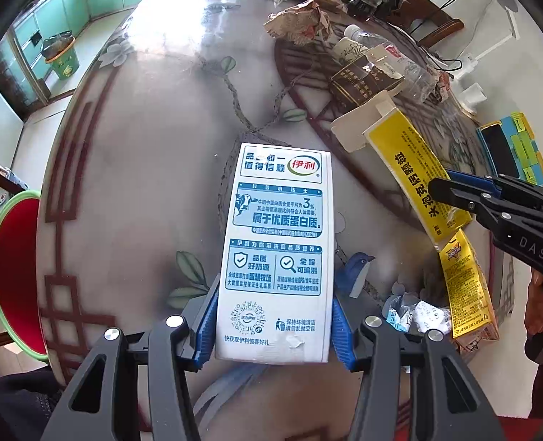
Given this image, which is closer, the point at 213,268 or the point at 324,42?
the point at 213,268

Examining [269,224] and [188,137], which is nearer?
[269,224]

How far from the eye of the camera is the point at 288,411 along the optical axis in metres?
0.130

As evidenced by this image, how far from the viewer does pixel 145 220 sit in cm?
13.8

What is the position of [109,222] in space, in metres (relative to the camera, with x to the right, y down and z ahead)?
(-0.118, 0.001, 0.130)

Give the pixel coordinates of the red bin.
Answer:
(19,270)

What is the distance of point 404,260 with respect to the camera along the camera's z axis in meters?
0.189

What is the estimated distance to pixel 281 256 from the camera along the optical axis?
0.314 ft

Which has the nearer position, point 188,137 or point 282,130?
point 188,137

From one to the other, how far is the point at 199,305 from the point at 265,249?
0.039 metres

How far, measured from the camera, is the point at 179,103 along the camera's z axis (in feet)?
0.539

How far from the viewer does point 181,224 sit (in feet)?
0.475

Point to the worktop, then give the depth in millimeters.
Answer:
(148, 163), 147 millimeters

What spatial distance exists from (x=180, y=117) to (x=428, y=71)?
0.492m

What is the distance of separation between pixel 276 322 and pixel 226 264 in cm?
3.3

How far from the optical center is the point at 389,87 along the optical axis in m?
0.185

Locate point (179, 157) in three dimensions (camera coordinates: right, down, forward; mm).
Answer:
(-71, -49, 154)

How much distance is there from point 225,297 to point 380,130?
0.521ft

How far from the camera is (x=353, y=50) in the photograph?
7.57 inches

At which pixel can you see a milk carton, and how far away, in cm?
[278,249], 9.7 cm
